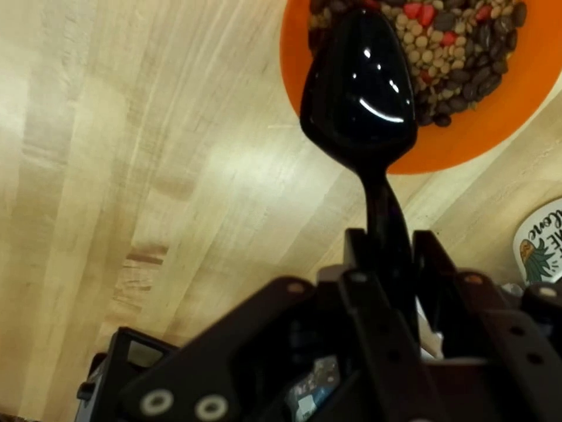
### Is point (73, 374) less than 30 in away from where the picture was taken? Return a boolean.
True

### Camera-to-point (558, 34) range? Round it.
It's about 7 in away.

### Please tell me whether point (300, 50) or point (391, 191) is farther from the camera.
That would be point (300, 50).

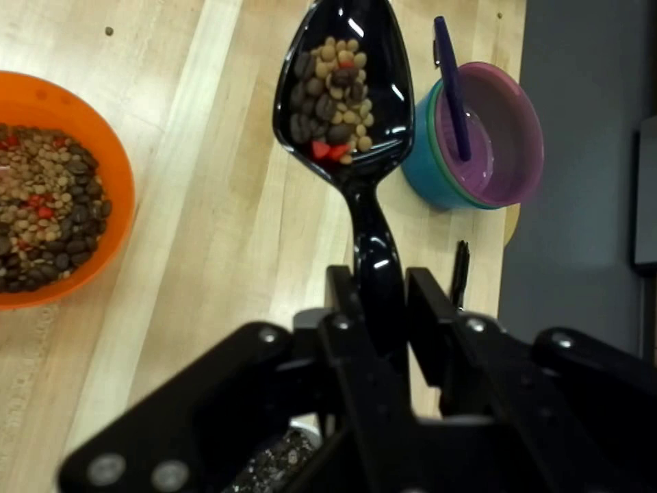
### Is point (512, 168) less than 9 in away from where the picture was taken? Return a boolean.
False

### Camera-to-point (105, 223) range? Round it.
It's about 11 in away.

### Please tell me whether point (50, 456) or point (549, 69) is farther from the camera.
That would be point (549, 69).

